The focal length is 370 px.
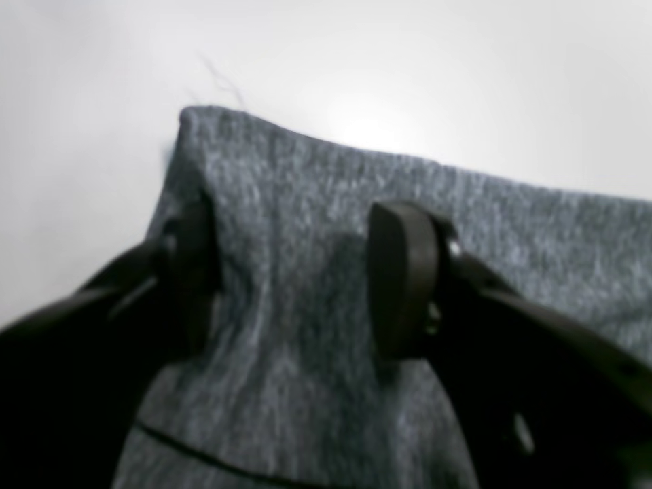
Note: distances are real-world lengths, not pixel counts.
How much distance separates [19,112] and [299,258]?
11.2 centimetres

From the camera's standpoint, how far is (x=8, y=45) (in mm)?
124

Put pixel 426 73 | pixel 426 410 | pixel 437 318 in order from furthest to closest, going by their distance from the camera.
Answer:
pixel 426 73 > pixel 426 410 > pixel 437 318

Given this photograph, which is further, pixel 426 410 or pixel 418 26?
pixel 418 26

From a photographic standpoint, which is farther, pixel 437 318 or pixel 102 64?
pixel 102 64

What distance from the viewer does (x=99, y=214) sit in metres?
0.122

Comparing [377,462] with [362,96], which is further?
[362,96]

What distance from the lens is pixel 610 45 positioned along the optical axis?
19.0 centimetres

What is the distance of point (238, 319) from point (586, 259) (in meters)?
0.138

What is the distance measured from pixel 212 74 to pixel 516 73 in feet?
0.442

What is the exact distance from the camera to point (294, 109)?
0.146 m

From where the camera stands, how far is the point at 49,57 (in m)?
0.127

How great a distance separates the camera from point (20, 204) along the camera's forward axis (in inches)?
4.59

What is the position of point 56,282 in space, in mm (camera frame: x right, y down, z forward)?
(-89, 13, 115)

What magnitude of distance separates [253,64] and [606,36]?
17.5 centimetres

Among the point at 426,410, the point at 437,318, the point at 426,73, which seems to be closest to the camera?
the point at 437,318

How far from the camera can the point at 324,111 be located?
0.149m

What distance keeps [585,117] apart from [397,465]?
0.172 meters

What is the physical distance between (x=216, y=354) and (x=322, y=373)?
0.033 m

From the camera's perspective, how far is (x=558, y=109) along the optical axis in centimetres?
17.6

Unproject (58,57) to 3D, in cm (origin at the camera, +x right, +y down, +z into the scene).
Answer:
(-9.8, -6.9, 12.7)

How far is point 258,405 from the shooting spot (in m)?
0.110

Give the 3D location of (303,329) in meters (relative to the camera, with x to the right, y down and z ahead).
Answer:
(-0.007, 0.027, 0.118)
